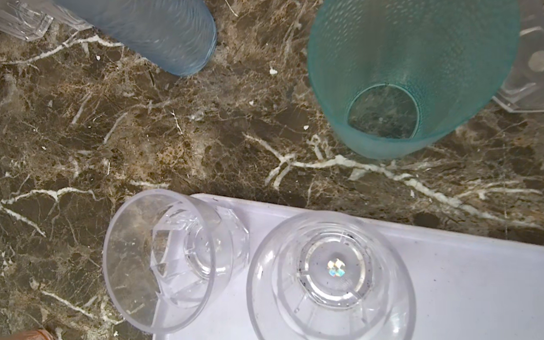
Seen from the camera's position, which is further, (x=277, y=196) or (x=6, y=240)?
(x=6, y=240)

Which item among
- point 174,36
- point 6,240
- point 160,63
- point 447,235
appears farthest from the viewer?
point 6,240

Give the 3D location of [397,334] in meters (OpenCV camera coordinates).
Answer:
(0.060, 0.075, 0.143)

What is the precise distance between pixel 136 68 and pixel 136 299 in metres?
0.227

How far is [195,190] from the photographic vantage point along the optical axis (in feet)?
0.914

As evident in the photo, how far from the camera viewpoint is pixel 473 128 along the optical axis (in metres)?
0.226

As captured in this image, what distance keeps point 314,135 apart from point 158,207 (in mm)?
136

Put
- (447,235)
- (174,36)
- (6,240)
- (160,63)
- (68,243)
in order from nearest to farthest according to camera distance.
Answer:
(447,235)
(174,36)
(160,63)
(68,243)
(6,240)

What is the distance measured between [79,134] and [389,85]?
32.1 cm

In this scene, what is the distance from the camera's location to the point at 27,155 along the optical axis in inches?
13.56

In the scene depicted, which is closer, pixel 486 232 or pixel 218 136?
pixel 486 232

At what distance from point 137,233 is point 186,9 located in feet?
0.536

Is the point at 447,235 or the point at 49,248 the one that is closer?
the point at 447,235

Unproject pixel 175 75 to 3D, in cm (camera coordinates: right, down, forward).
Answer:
(-9.8, -8.8, 29.9)

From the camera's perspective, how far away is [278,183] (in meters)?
0.258

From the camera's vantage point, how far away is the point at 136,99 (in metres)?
0.310

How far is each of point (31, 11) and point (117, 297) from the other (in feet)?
1.112

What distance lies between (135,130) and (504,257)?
0.328m

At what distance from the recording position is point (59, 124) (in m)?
0.335

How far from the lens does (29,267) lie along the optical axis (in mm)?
325

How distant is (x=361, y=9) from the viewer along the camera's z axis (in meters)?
0.153

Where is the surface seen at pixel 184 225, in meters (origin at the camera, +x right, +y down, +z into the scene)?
(-0.079, 0.047, 0.257)

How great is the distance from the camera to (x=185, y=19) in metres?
0.237
